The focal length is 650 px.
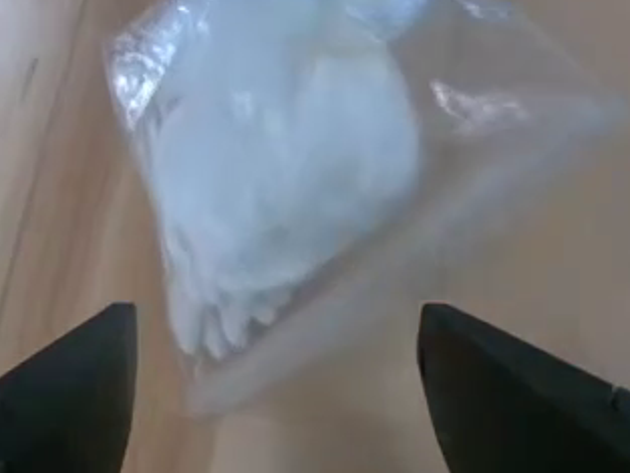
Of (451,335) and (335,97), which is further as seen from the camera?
(335,97)

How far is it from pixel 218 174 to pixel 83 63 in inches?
3.86

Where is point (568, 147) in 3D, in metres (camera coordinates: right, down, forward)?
(0.047, -0.017, 0.129)

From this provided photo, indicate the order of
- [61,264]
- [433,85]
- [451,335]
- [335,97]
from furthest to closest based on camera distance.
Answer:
[61,264]
[433,85]
[335,97]
[451,335]

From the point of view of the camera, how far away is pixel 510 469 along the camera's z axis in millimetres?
83

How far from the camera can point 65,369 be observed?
2.93 inches

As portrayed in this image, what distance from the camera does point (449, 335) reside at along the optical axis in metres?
0.097

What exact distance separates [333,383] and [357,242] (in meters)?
0.028

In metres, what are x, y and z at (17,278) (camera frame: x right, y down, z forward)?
(-0.084, 0.012, 0.174)

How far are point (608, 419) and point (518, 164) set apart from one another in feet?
0.227

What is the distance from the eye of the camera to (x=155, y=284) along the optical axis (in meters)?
0.155

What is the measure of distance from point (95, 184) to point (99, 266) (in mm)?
26

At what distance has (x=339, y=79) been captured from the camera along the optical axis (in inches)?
4.71

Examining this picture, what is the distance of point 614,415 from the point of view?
7.2cm

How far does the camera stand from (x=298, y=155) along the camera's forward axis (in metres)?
0.121

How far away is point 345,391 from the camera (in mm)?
128

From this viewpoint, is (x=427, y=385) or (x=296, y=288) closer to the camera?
(x=427, y=385)

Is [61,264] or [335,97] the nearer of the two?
[335,97]

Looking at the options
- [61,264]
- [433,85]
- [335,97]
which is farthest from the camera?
[61,264]

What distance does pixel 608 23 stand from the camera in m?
0.135

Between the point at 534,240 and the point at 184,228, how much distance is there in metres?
0.066

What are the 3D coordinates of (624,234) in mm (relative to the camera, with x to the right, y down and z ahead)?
(53, 0, 120)
